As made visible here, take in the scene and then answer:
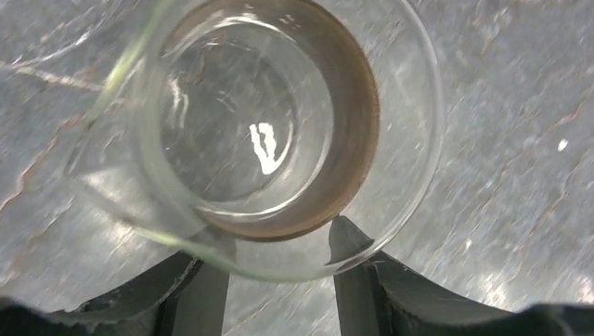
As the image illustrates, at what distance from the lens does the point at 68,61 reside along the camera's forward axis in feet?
0.610

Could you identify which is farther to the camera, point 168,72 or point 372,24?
point 372,24

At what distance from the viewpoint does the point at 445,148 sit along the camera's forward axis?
253 mm

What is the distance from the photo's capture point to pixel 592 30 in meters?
0.281

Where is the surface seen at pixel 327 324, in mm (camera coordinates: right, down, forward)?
(18, 94, 239)

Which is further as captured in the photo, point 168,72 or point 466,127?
point 466,127

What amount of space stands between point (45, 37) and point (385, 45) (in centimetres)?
17.7

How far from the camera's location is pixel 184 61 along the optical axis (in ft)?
0.665

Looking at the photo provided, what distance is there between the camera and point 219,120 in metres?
0.210

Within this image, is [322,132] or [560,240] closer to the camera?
[322,132]

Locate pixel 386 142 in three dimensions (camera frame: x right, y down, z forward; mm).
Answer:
(53, -15, 241)

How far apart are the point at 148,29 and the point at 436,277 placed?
224 millimetres

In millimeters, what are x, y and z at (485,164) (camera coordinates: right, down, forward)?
(123, -2, 264)

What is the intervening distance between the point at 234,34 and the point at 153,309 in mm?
167

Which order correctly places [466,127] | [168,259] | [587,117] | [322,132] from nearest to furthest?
[168,259] < [322,132] < [466,127] < [587,117]

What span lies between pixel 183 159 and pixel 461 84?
17.4 centimetres

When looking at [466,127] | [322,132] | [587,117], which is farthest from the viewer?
[587,117]

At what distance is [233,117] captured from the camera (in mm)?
212

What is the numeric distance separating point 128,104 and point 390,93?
0.477 feet

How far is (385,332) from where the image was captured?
0.074m

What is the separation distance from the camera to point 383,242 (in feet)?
0.758

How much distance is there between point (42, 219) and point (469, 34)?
26.1cm

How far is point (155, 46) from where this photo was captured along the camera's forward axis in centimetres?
19.8
